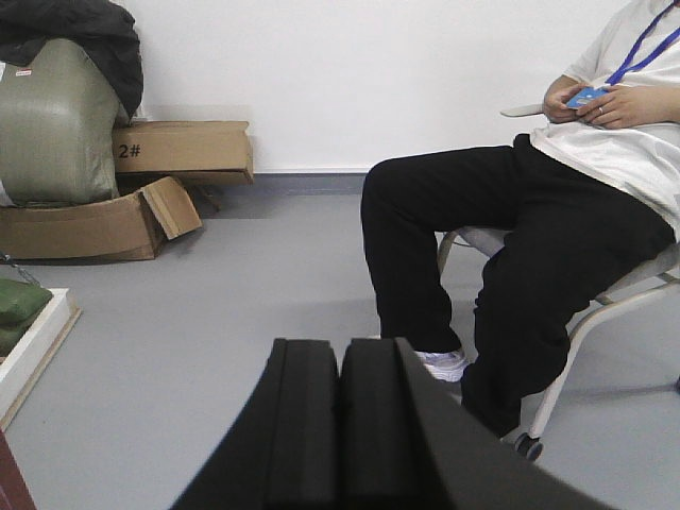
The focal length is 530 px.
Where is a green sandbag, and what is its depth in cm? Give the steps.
Position in the image: (60, 106)
Edge pixels: (60, 38), (60, 206)
Span in pixels = 206 - 38 = 168 px
True span ≈ 57.4 cm
Depth = focal length · true span / span in pixels = 530 · 57.4 / 168 = 181.1 cm
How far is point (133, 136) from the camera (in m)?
1.98
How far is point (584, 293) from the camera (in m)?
0.90
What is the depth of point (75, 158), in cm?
169.3
